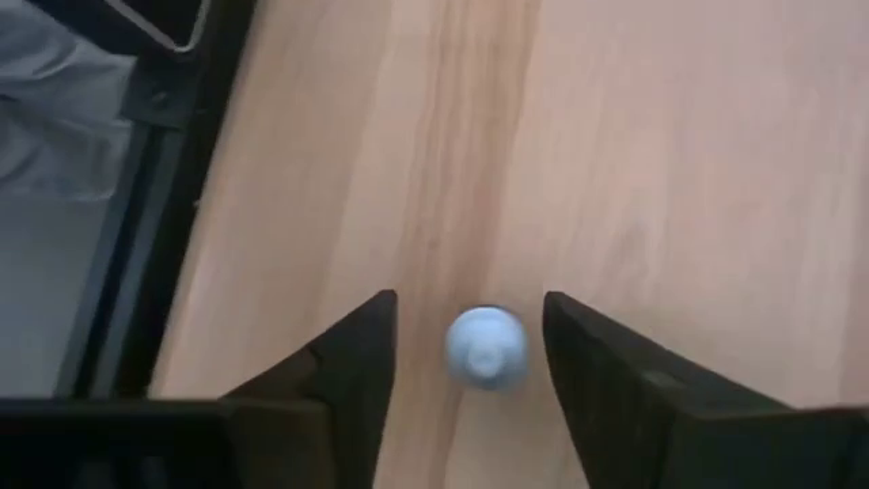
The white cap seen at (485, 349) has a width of 1.8 centimeters.
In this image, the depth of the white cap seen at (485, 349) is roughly 9.1 centimeters.
